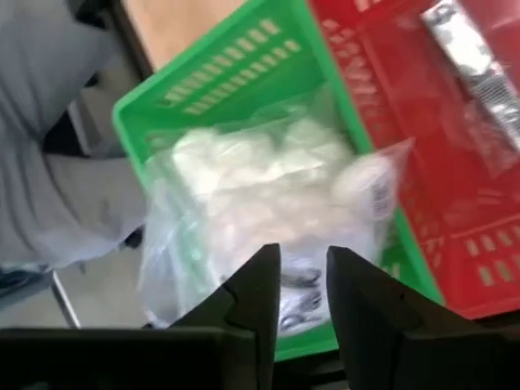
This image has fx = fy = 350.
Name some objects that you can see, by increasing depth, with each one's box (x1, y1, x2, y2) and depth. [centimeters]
1. white cotton ball: [332, 155, 398, 220], 13.6 cm
2. white cotton ball: [297, 205, 363, 238], 14.1 cm
3. white cotton ball: [273, 186, 329, 213], 14.5 cm
4. white cotton ball: [251, 218, 301, 244], 14.7 cm
5. white cotton ball: [230, 197, 277, 230], 15.2 cm
6. white cotton ball: [258, 156, 285, 187], 15.4 cm
7. white cotton ball: [205, 213, 247, 258], 15.6 cm
8. white cotton ball: [199, 192, 236, 218], 15.9 cm
9. white cotton ball: [220, 166, 269, 190], 16.0 cm
10. white cotton ball: [211, 131, 274, 169], 16.5 cm
11. white cotton ball: [172, 129, 220, 195], 17.1 cm
12. green plastic basket: [114, 0, 442, 361], 17.3 cm
13. clear plastic bag: [139, 90, 411, 336], 17.4 cm

